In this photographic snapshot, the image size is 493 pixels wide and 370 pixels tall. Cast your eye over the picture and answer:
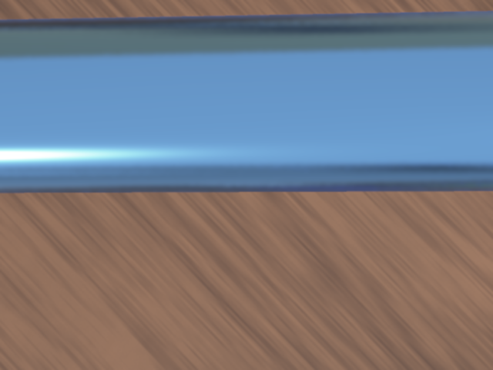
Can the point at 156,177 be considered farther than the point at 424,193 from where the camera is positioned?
No

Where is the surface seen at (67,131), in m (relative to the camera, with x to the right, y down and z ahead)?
(-0.058, -0.017, 0.638)

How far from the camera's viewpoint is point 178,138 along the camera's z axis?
63.3 centimetres

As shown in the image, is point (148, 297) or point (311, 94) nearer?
point (311, 94)

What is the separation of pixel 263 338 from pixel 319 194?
0.093m

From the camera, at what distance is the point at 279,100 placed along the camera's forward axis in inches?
24.60

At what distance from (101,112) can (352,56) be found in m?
0.083

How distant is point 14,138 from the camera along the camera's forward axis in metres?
0.641

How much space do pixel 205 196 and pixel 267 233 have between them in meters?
0.043

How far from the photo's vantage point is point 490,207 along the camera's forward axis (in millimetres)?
1176

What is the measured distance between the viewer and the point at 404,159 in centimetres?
62.6

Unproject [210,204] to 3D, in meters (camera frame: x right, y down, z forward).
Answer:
(-0.021, 0.012, 1.166)

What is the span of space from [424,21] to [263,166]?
0.230 ft

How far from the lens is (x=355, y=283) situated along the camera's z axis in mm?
1160

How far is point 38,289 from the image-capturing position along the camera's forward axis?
3.762ft

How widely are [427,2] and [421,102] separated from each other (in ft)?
1.953

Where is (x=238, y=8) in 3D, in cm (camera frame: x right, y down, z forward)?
(-0.5, -10.7, 119.6)

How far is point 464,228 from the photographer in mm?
1172

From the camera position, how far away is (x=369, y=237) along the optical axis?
1.167 meters

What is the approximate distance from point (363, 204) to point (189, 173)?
0.539m
